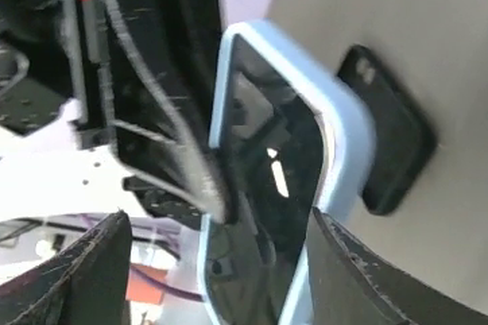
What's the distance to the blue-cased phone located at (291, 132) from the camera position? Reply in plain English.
0.164 m from the camera.
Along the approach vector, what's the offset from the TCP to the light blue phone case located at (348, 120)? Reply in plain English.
I'd say 0.017 m.
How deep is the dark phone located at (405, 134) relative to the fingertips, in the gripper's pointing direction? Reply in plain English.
About 0.164 m.
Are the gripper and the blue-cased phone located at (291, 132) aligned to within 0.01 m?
No.
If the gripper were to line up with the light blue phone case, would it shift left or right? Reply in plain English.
The answer is right.
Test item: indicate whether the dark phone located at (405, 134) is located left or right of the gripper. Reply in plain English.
For the dark phone located at (405, 134), it's right.
